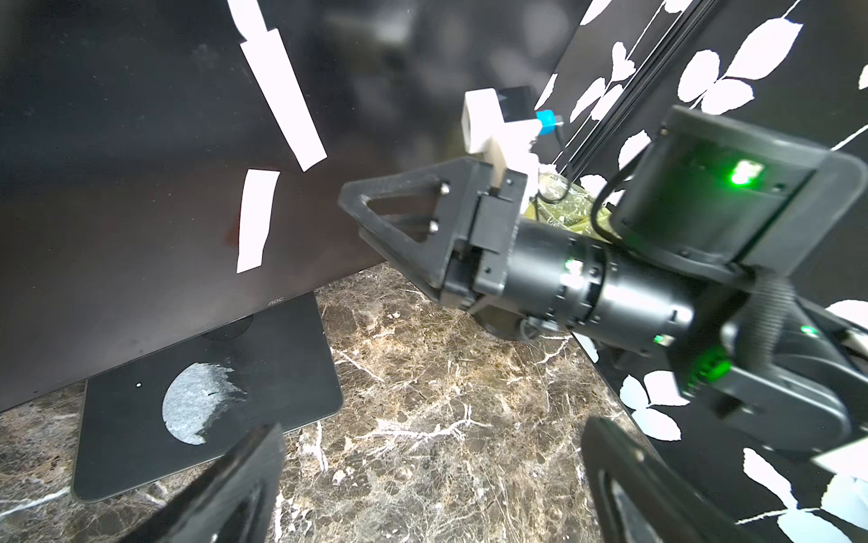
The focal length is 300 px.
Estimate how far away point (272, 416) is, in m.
0.38
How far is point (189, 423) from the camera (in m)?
0.34
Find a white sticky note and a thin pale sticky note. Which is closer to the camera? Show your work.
White sticky note: at (263, 50), depth ~ 15.3 cm
Thin pale sticky note: at (260, 182), depth ~ 19.9 cm
Compare the depths: 15.3 < 19.9
Closer to the camera: white sticky note
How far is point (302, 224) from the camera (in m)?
0.25
